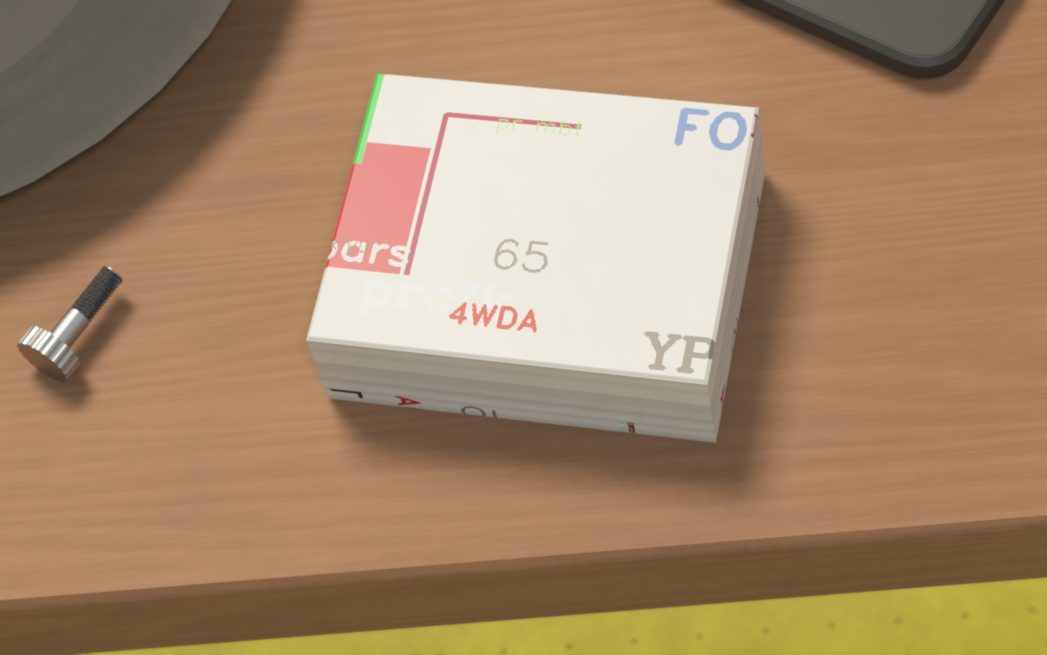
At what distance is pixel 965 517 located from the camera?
623 millimetres

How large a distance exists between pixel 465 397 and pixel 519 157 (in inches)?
2.20

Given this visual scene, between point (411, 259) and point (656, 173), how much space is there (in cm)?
5.8

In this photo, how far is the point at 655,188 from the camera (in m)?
0.642

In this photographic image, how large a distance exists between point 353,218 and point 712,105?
0.085m

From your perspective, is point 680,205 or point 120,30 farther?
point 120,30

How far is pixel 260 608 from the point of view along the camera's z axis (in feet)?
2.119

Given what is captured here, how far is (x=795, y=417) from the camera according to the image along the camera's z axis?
64.0 cm

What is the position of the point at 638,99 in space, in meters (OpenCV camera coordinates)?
(0.026, -0.052, 0.655)

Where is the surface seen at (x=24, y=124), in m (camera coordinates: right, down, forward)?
(-0.120, -0.049, 0.692)

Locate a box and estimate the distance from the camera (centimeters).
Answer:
(541, 256), 63.7 centimeters

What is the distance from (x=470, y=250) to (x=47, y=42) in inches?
5.54

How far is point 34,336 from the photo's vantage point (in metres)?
0.660

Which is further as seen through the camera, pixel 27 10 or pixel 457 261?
pixel 27 10

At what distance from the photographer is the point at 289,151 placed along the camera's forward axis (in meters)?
0.694

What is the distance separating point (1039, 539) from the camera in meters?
0.627

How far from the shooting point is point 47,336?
2.164 ft

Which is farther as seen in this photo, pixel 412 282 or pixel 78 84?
pixel 78 84
